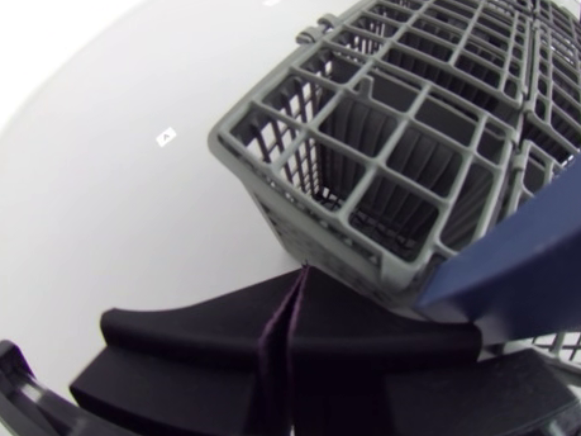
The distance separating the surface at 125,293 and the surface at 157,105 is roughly 0.18 m.
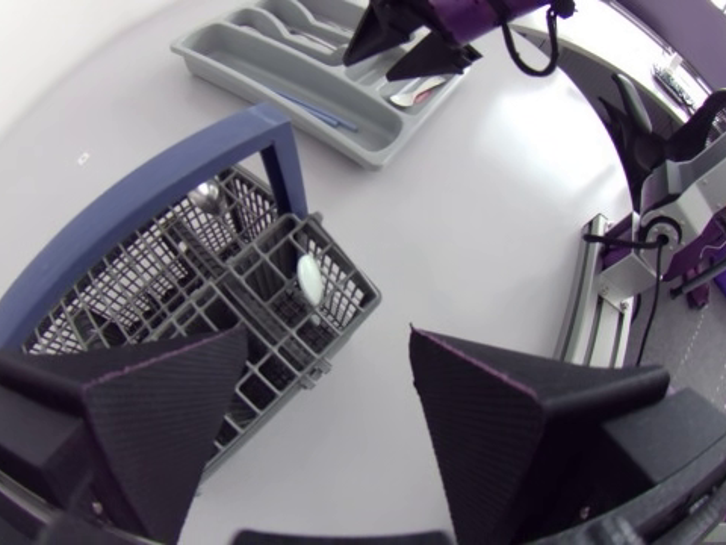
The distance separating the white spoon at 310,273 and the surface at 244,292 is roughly 0.04 m.
